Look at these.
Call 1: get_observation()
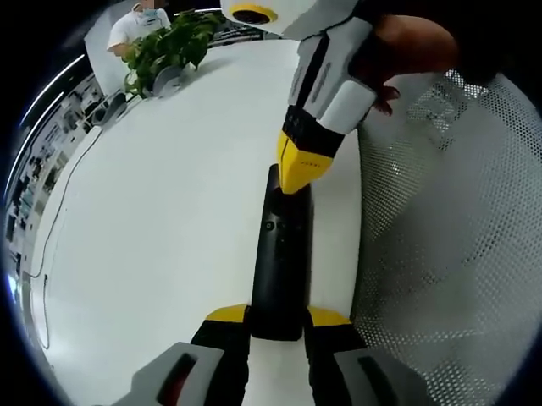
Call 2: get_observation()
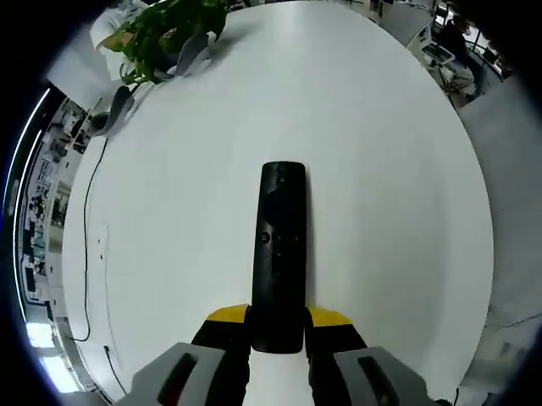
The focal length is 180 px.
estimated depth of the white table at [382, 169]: 14 centimeters
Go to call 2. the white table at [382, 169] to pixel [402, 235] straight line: 6 centimeters
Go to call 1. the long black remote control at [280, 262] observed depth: 12 centimeters
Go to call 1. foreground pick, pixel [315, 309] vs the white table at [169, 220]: pixel [315, 309]
